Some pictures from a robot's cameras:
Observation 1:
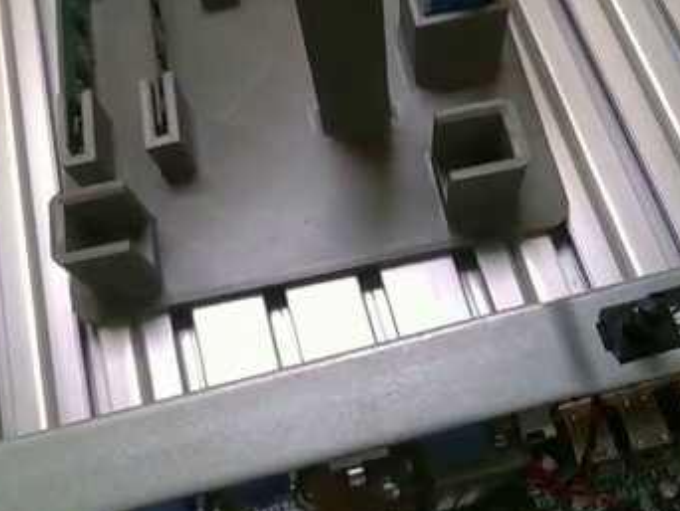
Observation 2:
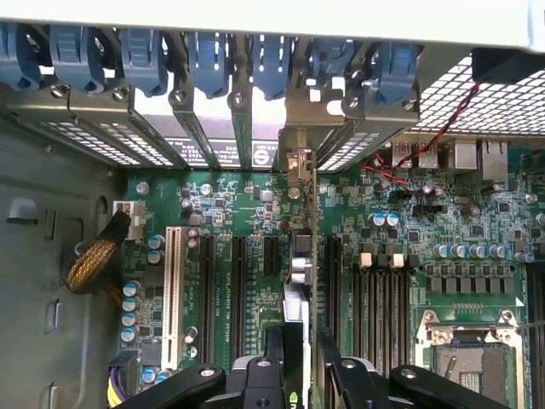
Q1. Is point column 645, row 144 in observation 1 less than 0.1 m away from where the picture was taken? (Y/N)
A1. N.

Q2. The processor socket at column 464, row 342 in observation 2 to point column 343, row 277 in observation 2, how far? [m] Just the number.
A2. 0.094

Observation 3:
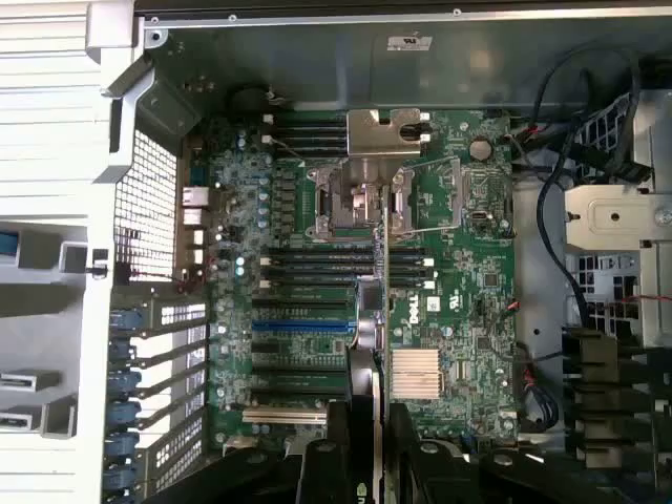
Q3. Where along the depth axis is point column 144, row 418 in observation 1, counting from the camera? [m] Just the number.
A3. 0.130

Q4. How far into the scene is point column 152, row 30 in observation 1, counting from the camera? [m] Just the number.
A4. 0.342

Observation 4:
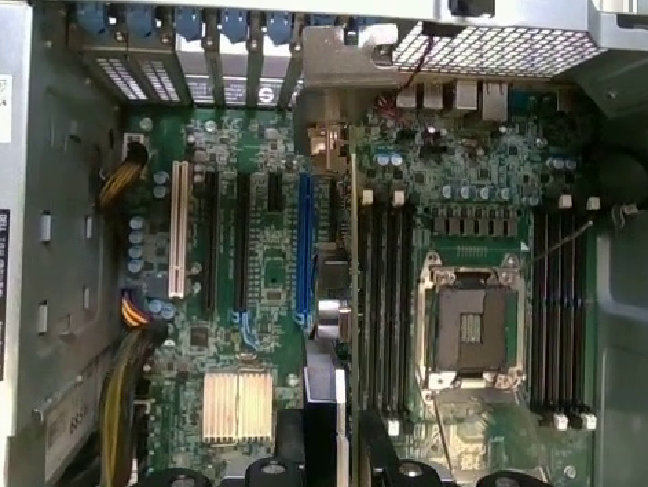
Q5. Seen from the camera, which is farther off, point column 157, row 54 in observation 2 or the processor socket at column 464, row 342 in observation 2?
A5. processor socket at column 464, row 342 in observation 2

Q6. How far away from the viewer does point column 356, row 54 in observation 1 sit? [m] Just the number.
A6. 0.294

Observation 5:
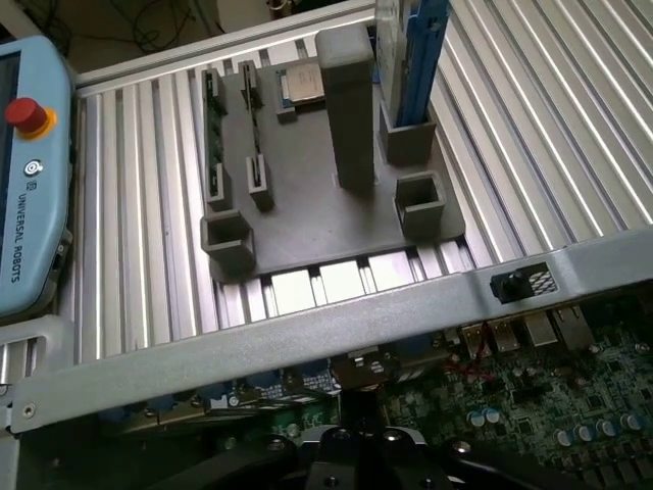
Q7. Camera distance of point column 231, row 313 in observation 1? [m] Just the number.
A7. 0.322

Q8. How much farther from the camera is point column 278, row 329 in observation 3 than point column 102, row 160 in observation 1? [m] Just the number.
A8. 0.052

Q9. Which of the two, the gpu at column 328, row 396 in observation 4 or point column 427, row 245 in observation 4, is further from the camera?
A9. point column 427, row 245 in observation 4

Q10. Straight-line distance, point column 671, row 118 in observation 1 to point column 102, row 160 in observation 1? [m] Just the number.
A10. 0.245

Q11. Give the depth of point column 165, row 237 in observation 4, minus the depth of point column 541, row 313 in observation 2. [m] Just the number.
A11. 0.116

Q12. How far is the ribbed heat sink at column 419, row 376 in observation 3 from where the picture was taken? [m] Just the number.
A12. 0.368

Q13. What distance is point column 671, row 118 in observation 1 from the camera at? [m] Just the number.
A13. 0.342

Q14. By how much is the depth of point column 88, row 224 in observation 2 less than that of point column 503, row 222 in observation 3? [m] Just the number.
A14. 0.190

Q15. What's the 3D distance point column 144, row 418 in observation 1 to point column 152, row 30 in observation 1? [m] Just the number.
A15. 0.252

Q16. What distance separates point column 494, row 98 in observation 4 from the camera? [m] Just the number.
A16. 0.349

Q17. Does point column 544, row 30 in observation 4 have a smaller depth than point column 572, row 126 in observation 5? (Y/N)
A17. Y.

